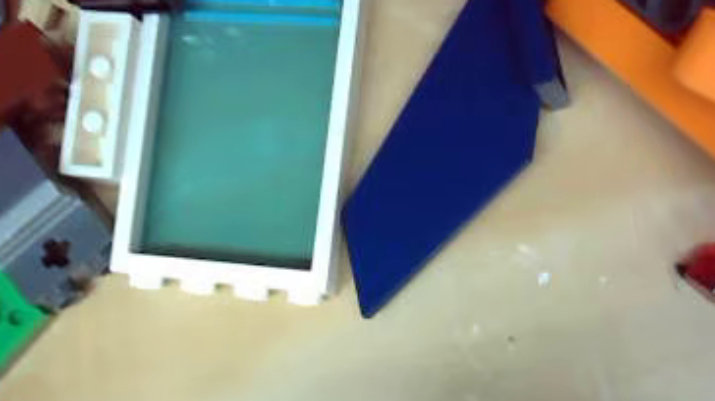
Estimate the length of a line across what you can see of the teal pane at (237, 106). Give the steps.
Real size ≈ 3.0 cm
Opposite edges: (161, 97), (329, 118)
Size in pixels = √((329 - 161)² + (118 - 97)²) = 169 px
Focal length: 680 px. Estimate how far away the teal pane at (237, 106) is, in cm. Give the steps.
Distance = focal length × real size / size in pixels = 680 × 3.0 / 169 = 12.1 cm
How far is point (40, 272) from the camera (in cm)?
11.3
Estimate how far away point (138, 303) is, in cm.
12.0
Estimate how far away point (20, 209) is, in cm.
11.1
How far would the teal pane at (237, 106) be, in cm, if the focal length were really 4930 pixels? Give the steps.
Distance = focal length × real size / size in pixels = 4930 × 3.0 / 169 = 87.5 cm
